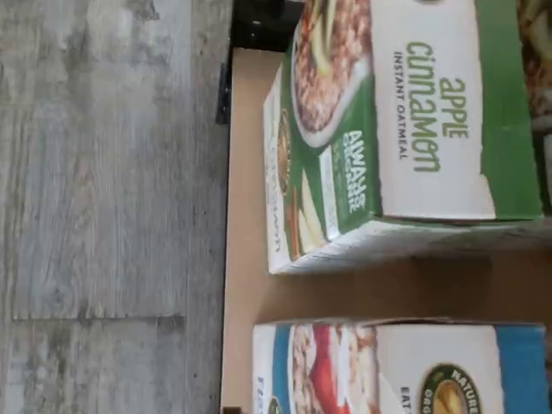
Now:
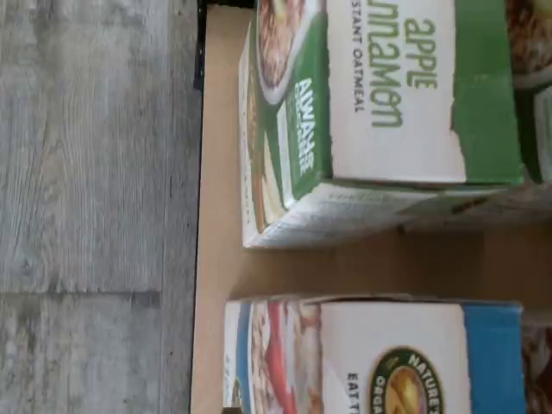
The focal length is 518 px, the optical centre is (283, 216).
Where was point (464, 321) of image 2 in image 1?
[496, 340]
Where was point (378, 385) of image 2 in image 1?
[426, 397]
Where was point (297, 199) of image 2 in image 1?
[342, 233]
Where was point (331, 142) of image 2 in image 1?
[380, 185]
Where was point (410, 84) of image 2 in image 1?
[445, 135]
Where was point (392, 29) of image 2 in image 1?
[429, 88]
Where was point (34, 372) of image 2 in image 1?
[65, 395]
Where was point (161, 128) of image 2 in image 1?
[185, 160]
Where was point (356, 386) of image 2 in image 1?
[408, 398]
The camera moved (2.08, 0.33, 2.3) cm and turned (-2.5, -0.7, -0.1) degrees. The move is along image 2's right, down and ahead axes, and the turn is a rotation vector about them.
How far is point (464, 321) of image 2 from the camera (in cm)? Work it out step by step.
Match in image 1: (496, 340)
Lens distortion: small
Corrected for the turn = (496, 340) rotated by (2.5, 0.7, 0.1) degrees = (501, 317)
Disparity in x = 501 - 464 = 37 px
Pixels from centre = 501 - 283 = 218 px
Depth = (focal length * move right - pixels from centre * move ahead) / disparity = (518 * 2.08 - 218 * 2.3) / 37 = (1077.44 - 501.4) / 37 = 576.04 / 37 = 15.6 cm
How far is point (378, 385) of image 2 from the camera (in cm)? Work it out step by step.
Match in image 1: (426, 397)
Lens distortion: small
Corrected for the turn = (426, 397) rotated by (2.5, 0.7, 0.1) degrees = (430, 373)
Disparity in x = 430 - 378 = 52 px
Pixels from centre = 430 - 283 = 147 px
Depth = (focal length * move right - pixels from centre * move ahead) / disparity = (518 * 2.08 - 147 * 2.3) / 52 = (1077.44 - 338.1) / 52 = 739.34 / 52 = 14.2 cm
